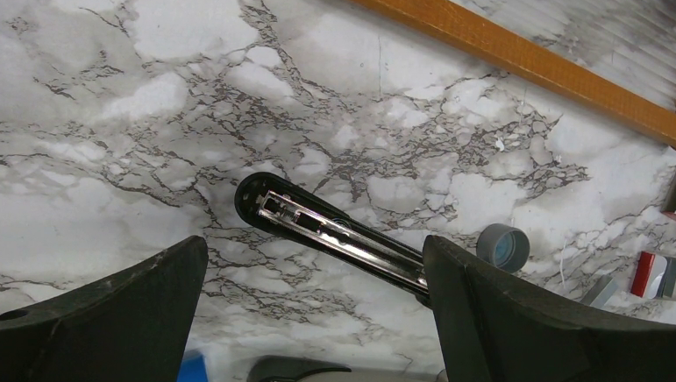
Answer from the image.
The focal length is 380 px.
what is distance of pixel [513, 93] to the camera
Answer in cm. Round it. 26
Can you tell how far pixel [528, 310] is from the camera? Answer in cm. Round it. 8
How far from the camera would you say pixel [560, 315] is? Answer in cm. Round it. 7
